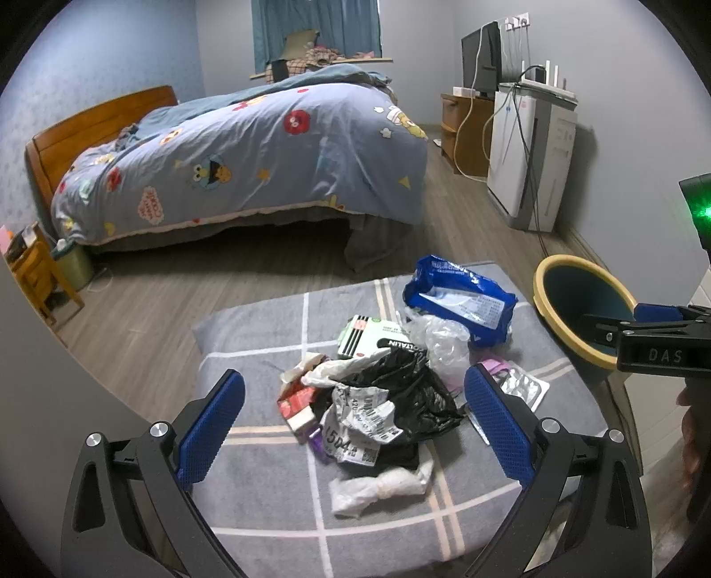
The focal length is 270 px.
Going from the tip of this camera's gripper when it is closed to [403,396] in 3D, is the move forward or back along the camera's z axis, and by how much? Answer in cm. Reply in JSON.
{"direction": "forward", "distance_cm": 11.9}

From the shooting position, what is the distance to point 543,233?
3.206 ft

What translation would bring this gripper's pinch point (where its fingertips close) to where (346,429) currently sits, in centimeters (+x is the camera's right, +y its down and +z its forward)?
(-0.8, 9.0, 9.9)

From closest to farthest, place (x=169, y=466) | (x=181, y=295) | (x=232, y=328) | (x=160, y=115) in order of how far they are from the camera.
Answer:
(x=169, y=466), (x=232, y=328), (x=181, y=295), (x=160, y=115)

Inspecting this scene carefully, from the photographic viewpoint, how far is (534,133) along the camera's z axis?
715mm

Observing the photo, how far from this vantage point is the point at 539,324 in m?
0.35

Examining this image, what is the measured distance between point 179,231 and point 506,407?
1138 millimetres

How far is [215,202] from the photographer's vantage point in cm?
77.3

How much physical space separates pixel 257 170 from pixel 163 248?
0.77 metres

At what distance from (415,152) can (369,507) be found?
2.370 ft

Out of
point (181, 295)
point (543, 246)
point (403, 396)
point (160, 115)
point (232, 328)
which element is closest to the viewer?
point (403, 396)

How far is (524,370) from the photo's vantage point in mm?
304

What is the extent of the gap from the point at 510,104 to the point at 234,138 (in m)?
1.05

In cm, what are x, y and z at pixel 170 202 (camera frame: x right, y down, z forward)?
(-66.5, -32.7, 78.1)

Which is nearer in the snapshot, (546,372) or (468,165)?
(546,372)

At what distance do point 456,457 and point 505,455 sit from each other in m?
0.22

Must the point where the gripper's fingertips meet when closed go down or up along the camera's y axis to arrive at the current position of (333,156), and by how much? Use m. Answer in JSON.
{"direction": "up", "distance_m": 0.390}

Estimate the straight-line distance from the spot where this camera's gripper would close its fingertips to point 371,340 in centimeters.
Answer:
22.2

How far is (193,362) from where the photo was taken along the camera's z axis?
0.62 m

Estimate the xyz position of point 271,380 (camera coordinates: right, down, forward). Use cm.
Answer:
(-11.0, 11.4, 33.2)

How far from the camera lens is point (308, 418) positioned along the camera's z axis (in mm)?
271

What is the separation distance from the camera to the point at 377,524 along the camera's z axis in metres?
0.20

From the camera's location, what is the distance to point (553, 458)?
0.05 meters

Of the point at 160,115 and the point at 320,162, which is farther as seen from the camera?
the point at 160,115

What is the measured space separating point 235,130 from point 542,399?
939 mm

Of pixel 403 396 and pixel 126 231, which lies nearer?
pixel 403 396

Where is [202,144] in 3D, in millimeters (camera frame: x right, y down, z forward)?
(-487, -473, 674)
